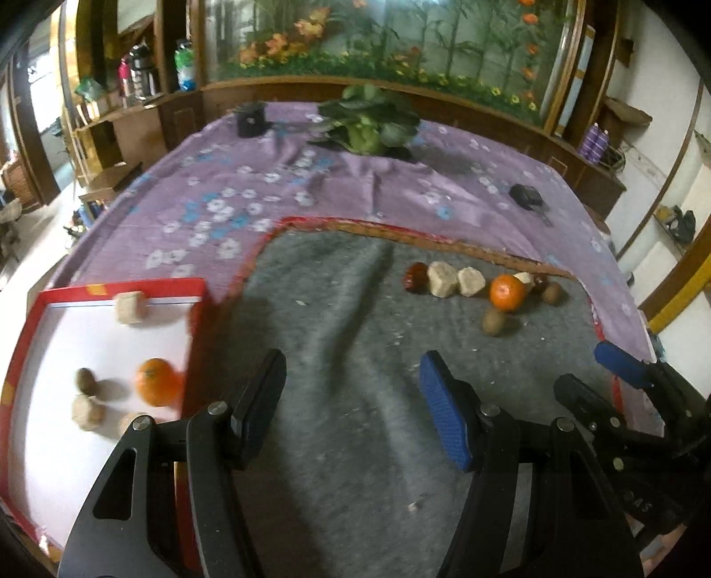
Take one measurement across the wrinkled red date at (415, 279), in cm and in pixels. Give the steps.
True span ≈ 2.6 cm
Opposite edges: (415, 262), (415, 292)
Span in the image = 292 − 262 = 30 px
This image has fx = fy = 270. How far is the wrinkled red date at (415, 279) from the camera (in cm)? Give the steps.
Distance from the camera = focal length × true span / span in the image = 270 × 2.6 / 30 = 23.4 cm
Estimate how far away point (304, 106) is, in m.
0.549
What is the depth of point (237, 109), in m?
0.392
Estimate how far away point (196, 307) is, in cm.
18.8
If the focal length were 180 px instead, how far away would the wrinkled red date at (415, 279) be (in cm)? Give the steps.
Distance from the camera = focal length × true span / span in the image = 180 × 2.6 / 30 = 15.6 cm
